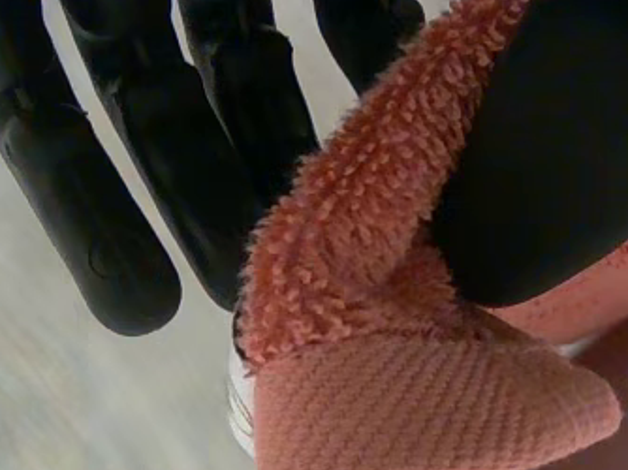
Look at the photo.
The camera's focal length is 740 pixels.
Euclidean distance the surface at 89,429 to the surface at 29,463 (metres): 0.06
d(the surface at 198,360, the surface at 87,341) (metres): 0.09
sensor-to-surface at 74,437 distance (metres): 0.59
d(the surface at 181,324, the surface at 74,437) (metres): 0.13
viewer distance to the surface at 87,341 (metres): 0.59
